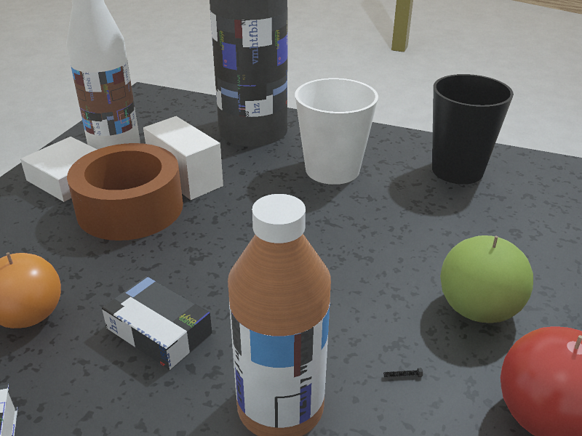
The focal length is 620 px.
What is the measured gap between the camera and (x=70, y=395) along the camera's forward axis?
453 millimetres

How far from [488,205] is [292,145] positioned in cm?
24.4

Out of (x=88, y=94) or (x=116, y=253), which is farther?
(x=88, y=94)

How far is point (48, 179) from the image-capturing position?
65.4 centimetres

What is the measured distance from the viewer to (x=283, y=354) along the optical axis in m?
0.372

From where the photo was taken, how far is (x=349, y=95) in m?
0.695

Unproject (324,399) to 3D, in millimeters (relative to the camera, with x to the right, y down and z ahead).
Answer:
(23, 129, 438)

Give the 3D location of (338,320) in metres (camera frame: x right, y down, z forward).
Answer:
(0.040, 0.086, 0.517)

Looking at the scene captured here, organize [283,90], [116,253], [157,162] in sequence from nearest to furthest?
1. [116,253]
2. [157,162]
3. [283,90]

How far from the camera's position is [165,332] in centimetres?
47.0

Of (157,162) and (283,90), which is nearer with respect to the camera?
(157,162)

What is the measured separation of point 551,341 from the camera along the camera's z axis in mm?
404

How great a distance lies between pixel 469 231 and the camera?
61.8cm

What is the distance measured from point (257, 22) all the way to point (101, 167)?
0.229 m

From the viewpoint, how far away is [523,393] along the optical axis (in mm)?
398

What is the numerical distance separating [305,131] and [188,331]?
10.77 inches

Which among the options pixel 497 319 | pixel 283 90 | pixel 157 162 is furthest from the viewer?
pixel 283 90

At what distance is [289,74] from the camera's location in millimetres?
2776

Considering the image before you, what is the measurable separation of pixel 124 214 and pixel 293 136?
0.269 metres

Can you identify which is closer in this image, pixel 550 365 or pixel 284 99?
pixel 550 365

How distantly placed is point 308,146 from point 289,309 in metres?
0.341

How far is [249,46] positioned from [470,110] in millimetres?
249

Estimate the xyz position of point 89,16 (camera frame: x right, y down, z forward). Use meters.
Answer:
(-0.204, -0.205, 0.627)
